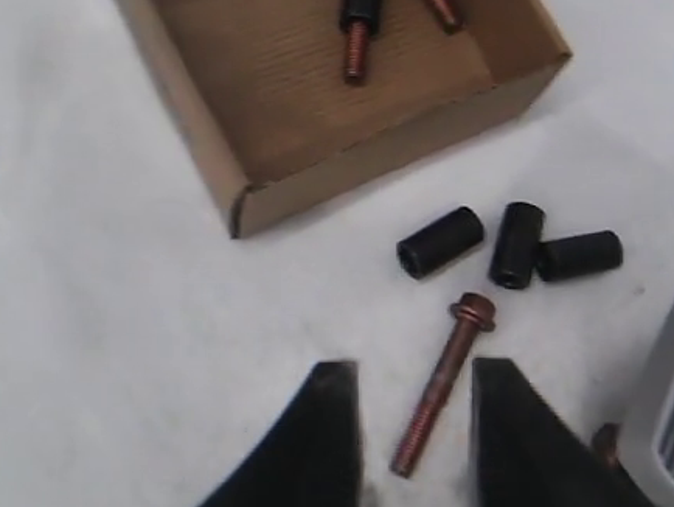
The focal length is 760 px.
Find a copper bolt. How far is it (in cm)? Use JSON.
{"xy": [472, 311], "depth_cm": 29.8}
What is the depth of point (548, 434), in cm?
9.0
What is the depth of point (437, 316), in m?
0.31
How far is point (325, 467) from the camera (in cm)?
8.5
